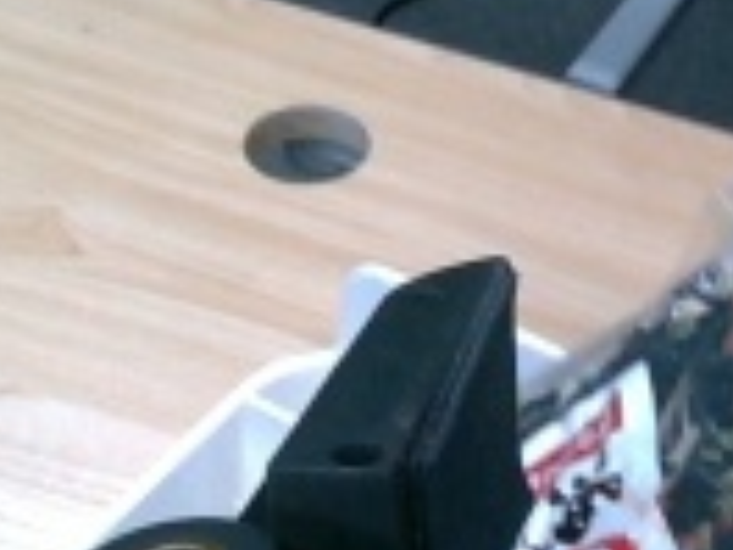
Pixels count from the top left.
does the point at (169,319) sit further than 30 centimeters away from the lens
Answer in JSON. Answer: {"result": true}
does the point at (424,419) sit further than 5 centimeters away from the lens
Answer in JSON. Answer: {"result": true}
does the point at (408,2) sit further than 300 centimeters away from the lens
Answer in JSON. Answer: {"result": false}
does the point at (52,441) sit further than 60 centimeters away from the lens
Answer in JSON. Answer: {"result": false}
